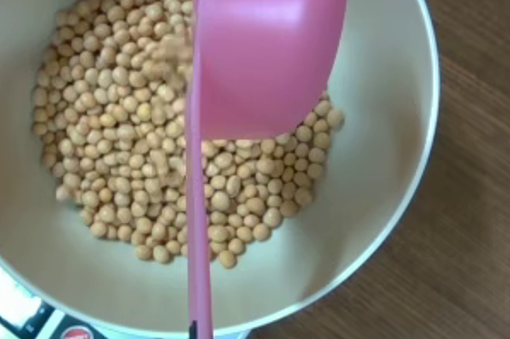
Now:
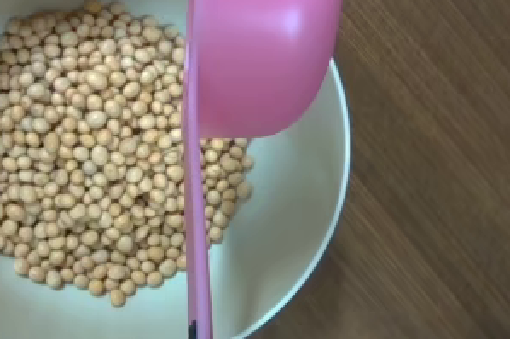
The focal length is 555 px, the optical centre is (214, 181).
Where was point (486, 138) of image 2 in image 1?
out of view
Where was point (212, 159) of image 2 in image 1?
hidden
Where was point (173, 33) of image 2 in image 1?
out of view
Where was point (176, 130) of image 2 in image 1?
hidden
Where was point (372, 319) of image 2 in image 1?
out of view
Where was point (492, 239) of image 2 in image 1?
out of view
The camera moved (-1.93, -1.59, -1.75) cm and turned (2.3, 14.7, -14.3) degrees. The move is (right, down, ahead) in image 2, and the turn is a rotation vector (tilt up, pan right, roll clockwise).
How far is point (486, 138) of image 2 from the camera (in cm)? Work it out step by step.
In image 1: out of view, so can't triangulate
Estimated depth ≈ 34.4 cm
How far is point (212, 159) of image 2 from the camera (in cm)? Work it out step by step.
In image 1: hidden, so can't triangulate
Estimated depth ≈ 25.3 cm
